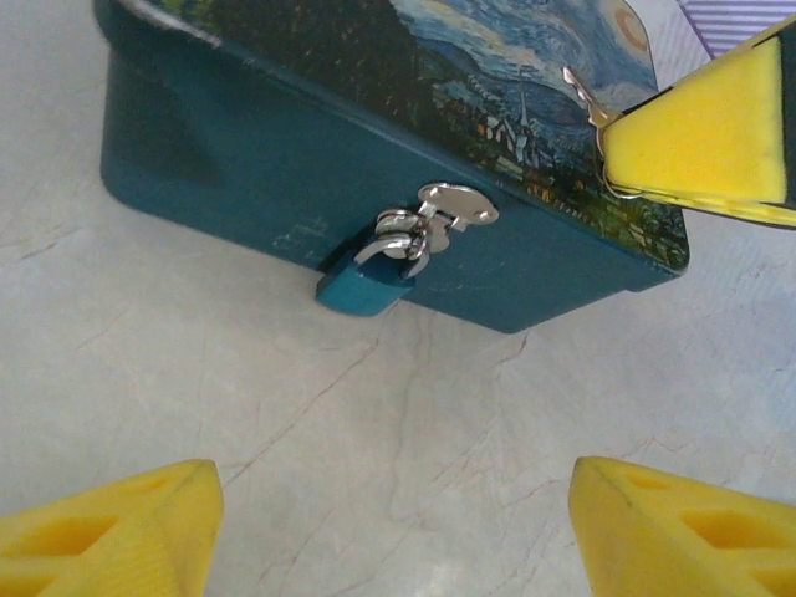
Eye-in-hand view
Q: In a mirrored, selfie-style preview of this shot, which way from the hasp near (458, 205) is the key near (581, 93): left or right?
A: left
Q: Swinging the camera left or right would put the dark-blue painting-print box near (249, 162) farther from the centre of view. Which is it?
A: right
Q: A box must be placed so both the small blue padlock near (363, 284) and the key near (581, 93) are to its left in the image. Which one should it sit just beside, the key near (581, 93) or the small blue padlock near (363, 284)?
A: the key
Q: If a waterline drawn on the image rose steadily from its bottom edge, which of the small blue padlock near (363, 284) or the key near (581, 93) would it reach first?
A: the small blue padlock
